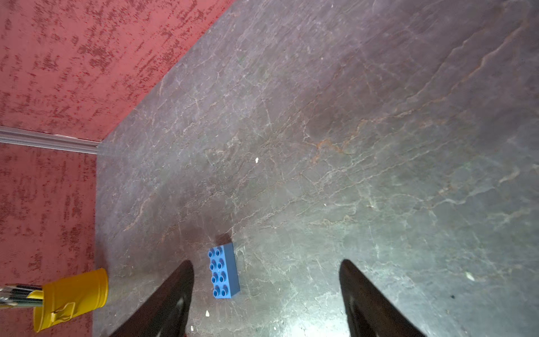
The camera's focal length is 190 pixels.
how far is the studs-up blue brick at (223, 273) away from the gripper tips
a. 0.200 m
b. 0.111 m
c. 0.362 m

a.

